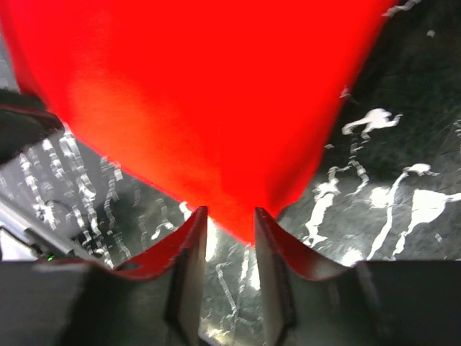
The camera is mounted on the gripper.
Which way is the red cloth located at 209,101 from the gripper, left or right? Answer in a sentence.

To bring the tool in line with the red cloth located at 209,101, nudge it left.

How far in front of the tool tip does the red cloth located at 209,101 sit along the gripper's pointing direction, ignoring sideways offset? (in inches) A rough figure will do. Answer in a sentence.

The along-axis distance from the fingertips to the red cloth located at 209,101 works out to 2 inches.

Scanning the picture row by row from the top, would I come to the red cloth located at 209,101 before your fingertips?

Yes.

